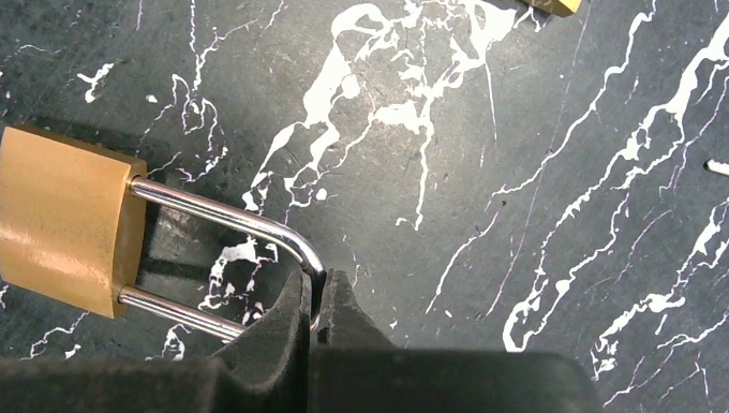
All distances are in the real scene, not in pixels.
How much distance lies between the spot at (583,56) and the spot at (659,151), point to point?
6.0 centimeters.
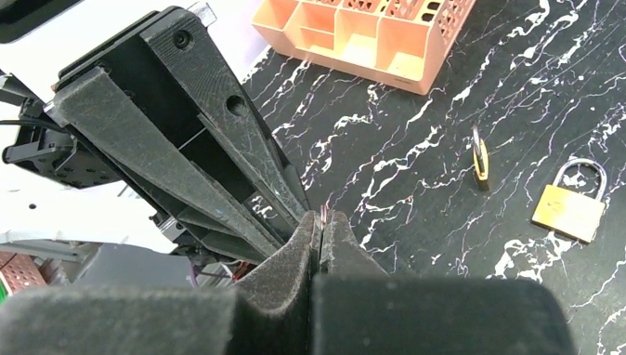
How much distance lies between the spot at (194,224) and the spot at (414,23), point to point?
46.9 centimeters.
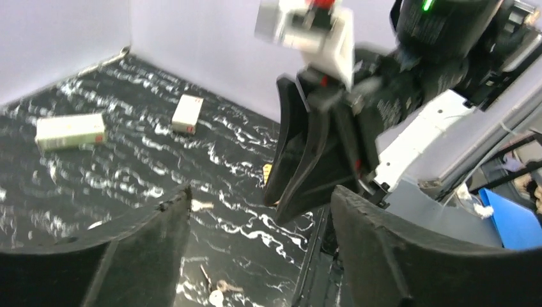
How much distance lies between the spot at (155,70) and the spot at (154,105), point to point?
18.2 centimeters.
